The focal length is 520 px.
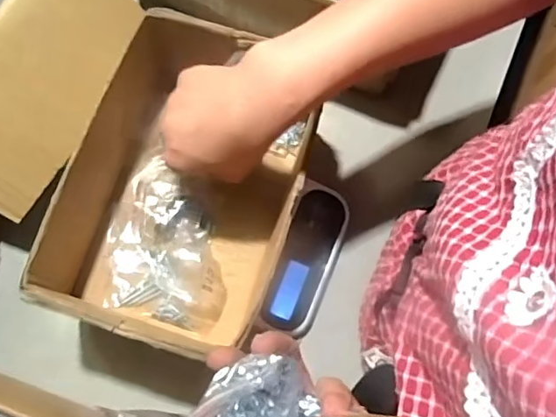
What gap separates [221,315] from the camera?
0.441 metres

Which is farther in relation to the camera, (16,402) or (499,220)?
(16,402)

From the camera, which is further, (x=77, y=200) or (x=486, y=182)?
(x=77, y=200)

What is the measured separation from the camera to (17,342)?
470 millimetres

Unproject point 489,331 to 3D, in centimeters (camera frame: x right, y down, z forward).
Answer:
(9.0, 5.3, 23.0)

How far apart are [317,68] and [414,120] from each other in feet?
0.753

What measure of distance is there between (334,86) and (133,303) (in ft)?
0.810

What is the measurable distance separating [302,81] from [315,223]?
0.618 feet

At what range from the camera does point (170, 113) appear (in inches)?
14.85

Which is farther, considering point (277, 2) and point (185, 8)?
point (185, 8)

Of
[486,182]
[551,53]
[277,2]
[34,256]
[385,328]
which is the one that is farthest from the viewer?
[551,53]

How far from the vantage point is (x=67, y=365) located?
0.472 m

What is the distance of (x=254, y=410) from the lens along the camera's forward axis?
0.272 m

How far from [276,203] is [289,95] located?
149mm

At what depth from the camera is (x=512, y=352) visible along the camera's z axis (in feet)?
0.714

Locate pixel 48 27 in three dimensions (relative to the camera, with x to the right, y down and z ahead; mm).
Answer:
(-199, -157, 433)

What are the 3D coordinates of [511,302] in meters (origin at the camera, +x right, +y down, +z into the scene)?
(0.102, 0.042, 0.238)

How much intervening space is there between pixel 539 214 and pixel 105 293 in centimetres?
33.7

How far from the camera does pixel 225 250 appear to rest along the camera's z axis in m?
0.458

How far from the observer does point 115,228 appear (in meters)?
0.452

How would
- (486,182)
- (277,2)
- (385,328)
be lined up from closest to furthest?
(486,182) < (385,328) < (277,2)

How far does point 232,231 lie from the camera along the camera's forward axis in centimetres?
45.6

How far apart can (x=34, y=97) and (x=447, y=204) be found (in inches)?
13.47
